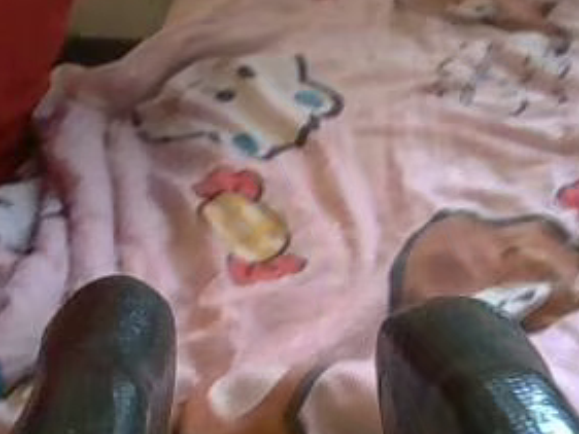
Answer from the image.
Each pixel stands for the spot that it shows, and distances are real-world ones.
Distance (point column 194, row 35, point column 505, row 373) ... 81.8 centimeters
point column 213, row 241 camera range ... 60.1 centimeters
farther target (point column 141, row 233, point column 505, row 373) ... point column 141, row 233
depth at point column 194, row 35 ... 86.3 centimeters
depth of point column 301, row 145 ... 73.1 centimeters
